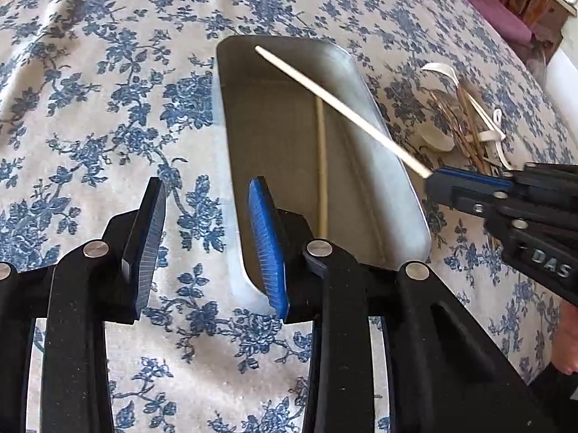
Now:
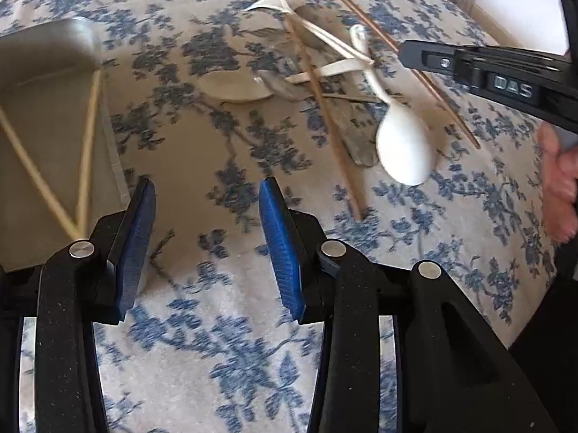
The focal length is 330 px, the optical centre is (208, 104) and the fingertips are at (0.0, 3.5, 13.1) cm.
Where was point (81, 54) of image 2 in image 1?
[334, 76]
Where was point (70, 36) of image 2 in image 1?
[321, 58]
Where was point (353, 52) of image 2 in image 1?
[494, 126]
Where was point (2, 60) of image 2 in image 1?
[236, 55]
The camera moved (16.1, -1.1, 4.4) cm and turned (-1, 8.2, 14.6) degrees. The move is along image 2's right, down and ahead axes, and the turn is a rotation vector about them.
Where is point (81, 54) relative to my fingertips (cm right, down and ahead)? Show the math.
Same point in image 1: (334, 76)
Lens distortion: small
Without the rotation = (334, 76) rotated by (1, -8.2, -14.6) degrees = (272, 48)
Shift in x = 272 - 81 = 191 px
Pixels from centre = 272 - 208 = 64 px
Depth = (focal length * move right - pixels from centre * move ahead) / shift = (330 * 16.1 - 64 * 4.4) / 191 = (5313 - 281.6) / 191 = 5031.4 / 191 = 26.3 cm
Right of the camera ≈ -10.7 cm
Down from the camera ≈ -4.3 cm
From the fingertips = (right, down, depth) - fingertips = (-10.7, -4.3, 26.3) - (0.0, 3.5, 13.1) = (-10.7, -7.8, 13.2) cm
Between the fingers? no
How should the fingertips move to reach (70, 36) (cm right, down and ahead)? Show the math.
Same point in image 1: (321, 58)
Lens distortion: too large to triangulate
Depth ≈ 25.4 cm
Right of the camera ≈ -11.4 cm
Down from the camera ≈ -5.7 cm
From the fingertips = (right, down, depth) - fingertips = (-11.4, -5.7, 25.4) - (0.0, 3.5, 13.1) = (-11.4, -9.2, 12.3) cm
Between the fingers? no
